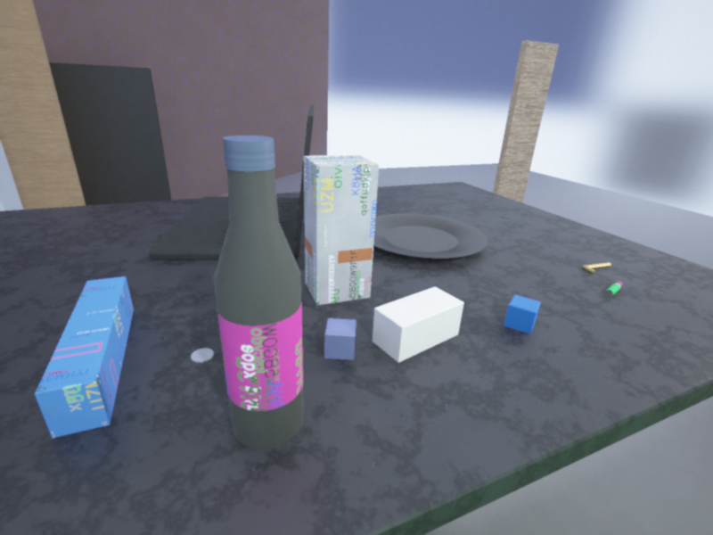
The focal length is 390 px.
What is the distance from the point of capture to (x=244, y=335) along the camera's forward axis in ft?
0.856

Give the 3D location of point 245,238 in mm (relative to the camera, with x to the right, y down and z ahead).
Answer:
(-70, -18, 245)

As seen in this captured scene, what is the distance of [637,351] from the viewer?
44.6 cm

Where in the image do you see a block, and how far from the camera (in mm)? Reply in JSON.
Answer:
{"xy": [521, 314], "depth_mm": 465}

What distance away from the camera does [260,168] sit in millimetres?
232

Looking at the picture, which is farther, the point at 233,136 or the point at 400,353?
the point at 400,353

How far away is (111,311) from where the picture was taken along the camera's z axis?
39.0 centimetres

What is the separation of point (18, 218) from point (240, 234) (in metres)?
0.792

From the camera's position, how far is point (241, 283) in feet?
0.812

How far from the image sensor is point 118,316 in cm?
40.1

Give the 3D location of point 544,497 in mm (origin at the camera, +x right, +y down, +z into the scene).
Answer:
(518, 631, 1065)

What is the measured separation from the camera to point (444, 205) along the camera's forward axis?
982mm

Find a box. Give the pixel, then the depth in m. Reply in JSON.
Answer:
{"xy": [87, 360], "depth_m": 0.322}

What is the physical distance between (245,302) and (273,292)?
1.9 centimetres

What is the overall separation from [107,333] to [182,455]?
0.139 meters

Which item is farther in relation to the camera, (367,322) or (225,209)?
(225,209)

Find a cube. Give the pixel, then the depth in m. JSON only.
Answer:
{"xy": [340, 339], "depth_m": 0.399}

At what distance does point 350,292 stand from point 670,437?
4.559 ft

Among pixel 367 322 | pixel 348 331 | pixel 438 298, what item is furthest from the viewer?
pixel 367 322

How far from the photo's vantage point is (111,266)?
0.588 metres
